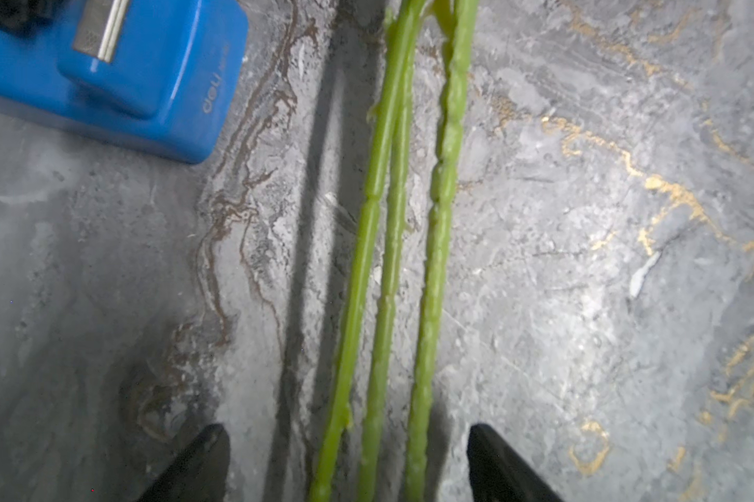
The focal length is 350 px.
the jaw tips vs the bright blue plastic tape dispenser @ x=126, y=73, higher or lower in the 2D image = lower
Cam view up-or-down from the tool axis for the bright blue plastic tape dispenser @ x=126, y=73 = up
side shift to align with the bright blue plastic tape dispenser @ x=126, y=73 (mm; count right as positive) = -51
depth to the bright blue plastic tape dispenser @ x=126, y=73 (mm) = 78
